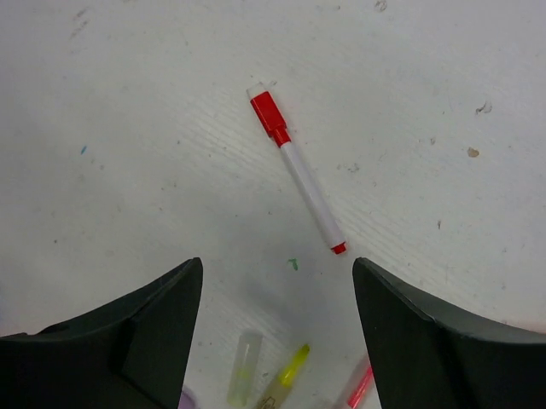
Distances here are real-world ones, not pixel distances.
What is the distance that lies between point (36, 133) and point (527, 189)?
31.6 centimetres

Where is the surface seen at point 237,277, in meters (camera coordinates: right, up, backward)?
(-0.026, -0.042, -0.207)

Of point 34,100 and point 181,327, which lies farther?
point 34,100

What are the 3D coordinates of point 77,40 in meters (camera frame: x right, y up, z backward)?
(-0.140, 0.117, -0.229)

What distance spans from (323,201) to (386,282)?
101mm

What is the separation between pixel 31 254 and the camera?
0.22 m

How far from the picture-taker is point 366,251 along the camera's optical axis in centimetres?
20.0

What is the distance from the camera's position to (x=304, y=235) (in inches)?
8.06

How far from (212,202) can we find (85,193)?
8.7 cm

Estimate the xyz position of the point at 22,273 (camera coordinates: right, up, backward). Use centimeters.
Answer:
(-17.2, -4.3, -22.2)

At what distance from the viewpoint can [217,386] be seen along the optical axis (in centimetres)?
20.4

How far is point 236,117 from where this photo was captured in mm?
214

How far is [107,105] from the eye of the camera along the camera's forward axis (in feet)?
0.73

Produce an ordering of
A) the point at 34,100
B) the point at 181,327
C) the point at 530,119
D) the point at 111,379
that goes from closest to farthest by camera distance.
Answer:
1. the point at 111,379
2. the point at 181,327
3. the point at 530,119
4. the point at 34,100

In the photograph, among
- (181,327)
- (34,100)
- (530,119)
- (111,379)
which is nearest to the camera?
(111,379)

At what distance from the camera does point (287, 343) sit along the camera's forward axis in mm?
202

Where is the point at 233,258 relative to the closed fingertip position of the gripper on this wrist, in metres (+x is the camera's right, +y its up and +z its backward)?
(-0.027, -0.012, -0.059)

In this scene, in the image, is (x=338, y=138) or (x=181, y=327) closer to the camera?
(x=181, y=327)

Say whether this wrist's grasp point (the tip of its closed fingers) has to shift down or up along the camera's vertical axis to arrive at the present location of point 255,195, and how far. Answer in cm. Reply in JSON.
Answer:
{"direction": "up", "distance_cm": 2.7}

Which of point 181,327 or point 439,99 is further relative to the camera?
point 439,99

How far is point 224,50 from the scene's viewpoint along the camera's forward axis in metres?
0.22

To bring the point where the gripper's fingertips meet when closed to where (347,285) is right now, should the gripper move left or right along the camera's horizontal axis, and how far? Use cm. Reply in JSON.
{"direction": "right", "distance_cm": 4.2}

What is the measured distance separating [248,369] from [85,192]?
0.511 feet

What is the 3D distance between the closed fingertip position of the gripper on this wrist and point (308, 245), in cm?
5.8

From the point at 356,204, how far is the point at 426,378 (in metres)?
0.14

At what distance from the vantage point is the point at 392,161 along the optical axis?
202 millimetres

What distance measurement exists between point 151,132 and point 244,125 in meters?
0.06
